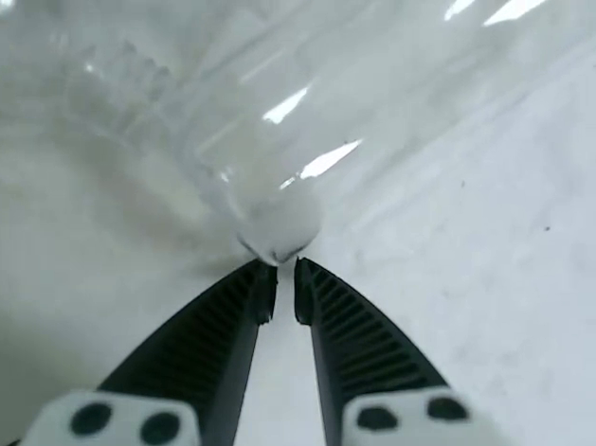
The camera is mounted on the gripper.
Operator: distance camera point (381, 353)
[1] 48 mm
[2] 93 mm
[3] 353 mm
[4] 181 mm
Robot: 2
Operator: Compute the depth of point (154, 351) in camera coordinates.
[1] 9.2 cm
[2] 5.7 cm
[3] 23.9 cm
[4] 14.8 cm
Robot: 1
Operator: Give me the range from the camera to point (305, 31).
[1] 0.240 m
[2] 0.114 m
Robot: 2
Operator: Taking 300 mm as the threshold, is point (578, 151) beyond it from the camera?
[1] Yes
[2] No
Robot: 2
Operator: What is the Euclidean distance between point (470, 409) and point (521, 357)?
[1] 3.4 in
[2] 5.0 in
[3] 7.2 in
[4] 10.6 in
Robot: 1
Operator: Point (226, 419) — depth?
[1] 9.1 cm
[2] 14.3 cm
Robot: 1
